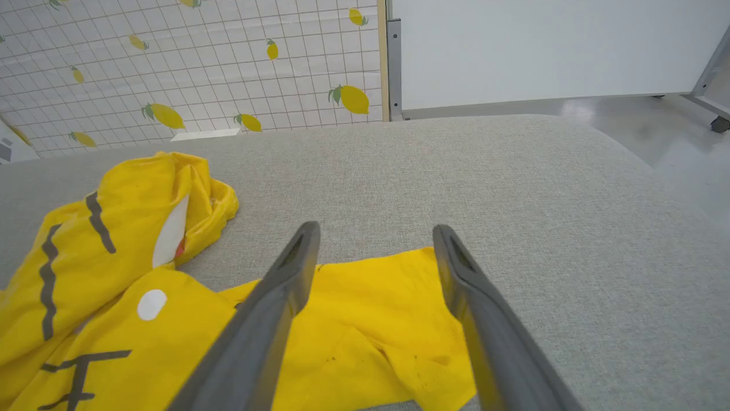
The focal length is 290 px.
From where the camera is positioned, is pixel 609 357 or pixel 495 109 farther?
pixel 495 109

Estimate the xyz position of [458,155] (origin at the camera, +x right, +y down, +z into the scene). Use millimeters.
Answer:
(108, -57, 327)

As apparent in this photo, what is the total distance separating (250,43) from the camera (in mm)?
736

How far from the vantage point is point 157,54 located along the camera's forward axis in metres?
0.748

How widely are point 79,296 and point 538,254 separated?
312 millimetres

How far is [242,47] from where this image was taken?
0.742 metres

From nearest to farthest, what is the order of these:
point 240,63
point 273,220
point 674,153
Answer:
point 273,220 < point 240,63 < point 674,153

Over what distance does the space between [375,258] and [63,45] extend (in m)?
1.076

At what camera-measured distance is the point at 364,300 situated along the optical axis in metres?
0.186

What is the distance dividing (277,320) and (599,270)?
245mm

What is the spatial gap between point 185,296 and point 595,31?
4.081 ft

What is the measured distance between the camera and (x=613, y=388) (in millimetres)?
156

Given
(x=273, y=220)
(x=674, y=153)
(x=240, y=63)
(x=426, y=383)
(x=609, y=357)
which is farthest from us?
(x=674, y=153)

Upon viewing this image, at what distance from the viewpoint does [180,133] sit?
0.905 meters

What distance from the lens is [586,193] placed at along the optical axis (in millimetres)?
274

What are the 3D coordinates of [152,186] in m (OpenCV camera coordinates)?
(-0.158, -0.014, 0.210)

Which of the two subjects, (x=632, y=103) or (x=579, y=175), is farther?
(x=632, y=103)

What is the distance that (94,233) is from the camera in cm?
17.3

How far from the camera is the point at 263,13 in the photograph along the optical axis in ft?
2.266

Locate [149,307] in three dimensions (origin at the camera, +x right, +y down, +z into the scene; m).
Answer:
(-0.135, 0.064, 0.176)

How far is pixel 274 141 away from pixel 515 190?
0.287m

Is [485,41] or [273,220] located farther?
[485,41]
